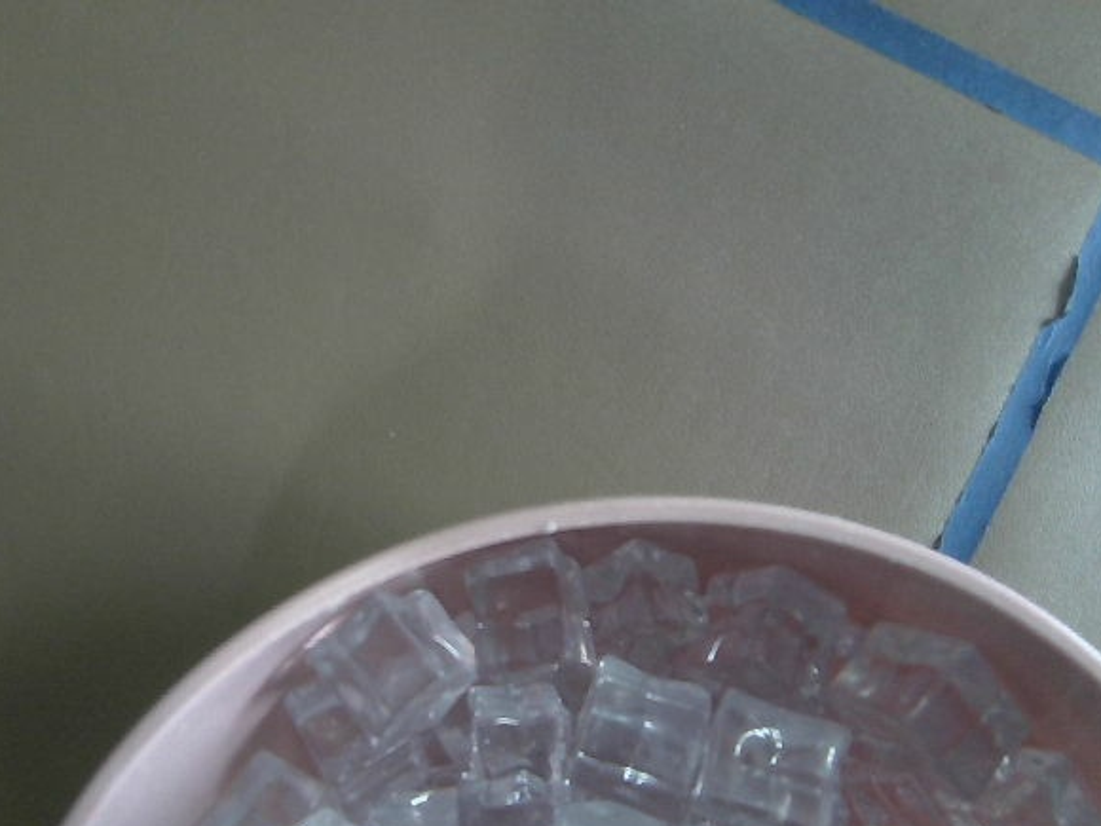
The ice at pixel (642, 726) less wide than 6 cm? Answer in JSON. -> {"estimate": true}
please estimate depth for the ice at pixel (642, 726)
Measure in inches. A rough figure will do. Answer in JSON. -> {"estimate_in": 7}
